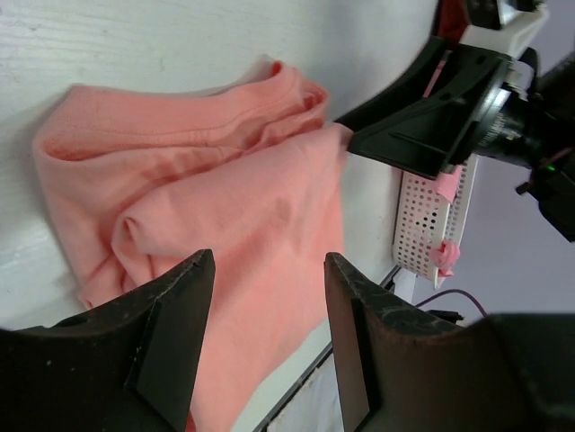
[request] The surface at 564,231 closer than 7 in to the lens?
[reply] No.
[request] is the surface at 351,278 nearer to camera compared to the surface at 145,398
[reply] No.
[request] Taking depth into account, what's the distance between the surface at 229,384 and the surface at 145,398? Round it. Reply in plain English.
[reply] Taking depth into account, the surface at 229,384 and the surface at 145,398 are 7 in apart.
